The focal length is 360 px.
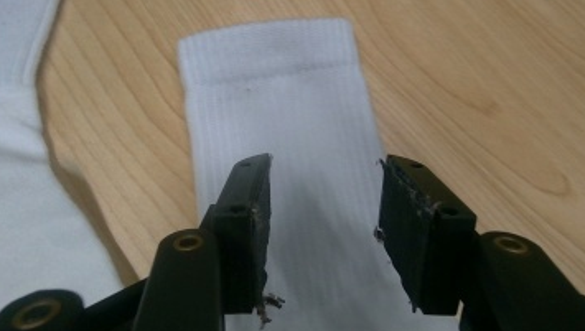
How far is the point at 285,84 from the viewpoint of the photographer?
0.471 feet

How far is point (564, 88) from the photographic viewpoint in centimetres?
15.5

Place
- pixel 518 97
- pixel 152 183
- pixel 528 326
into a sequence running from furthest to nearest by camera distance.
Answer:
1. pixel 518 97
2. pixel 152 183
3. pixel 528 326

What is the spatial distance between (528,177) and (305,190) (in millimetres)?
88

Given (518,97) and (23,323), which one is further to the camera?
(518,97)

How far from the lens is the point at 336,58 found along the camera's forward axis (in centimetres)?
14.9

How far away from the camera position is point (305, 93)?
143 mm

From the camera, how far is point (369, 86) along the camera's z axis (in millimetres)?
147

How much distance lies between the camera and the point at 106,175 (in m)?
0.127

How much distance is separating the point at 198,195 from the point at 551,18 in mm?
176

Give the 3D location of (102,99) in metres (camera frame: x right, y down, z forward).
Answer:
(-0.073, -0.025, 0.136)

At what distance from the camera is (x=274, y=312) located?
0.388ft

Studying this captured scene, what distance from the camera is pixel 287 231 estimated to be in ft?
0.414

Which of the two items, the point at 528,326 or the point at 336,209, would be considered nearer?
the point at 528,326

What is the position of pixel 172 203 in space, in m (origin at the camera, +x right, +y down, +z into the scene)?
(-0.043, 0.013, 0.126)

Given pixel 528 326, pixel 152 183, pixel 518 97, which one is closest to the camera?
pixel 528 326

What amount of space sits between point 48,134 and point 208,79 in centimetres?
6.2

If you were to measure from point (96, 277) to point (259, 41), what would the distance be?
10.6 centimetres

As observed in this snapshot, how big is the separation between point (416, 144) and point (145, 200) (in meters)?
0.103

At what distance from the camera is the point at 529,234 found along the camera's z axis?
0.133 metres

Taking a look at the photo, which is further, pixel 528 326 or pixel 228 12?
pixel 228 12

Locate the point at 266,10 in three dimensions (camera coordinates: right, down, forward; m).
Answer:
(-0.011, -0.067, 0.154)

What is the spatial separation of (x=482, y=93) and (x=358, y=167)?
65mm
